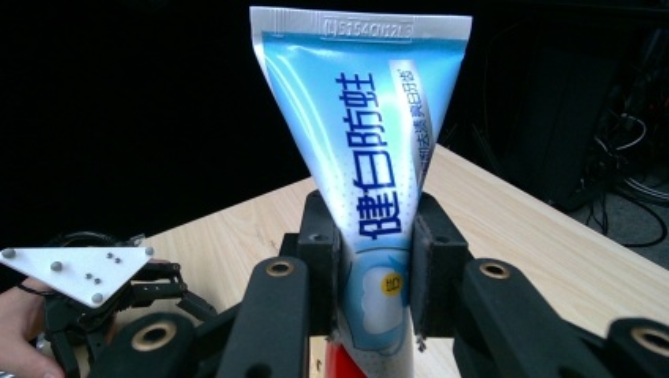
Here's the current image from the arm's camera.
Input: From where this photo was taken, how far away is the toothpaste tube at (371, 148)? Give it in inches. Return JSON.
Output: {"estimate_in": 3.4}
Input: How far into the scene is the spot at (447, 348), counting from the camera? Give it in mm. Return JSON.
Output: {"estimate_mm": 309}
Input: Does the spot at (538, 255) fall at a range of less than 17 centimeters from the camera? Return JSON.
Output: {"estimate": false}
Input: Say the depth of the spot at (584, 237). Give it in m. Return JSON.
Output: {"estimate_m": 0.393}
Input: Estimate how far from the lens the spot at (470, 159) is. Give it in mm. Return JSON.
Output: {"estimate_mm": 1469}
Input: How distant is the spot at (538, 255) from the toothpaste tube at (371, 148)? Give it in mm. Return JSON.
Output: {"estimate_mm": 375}
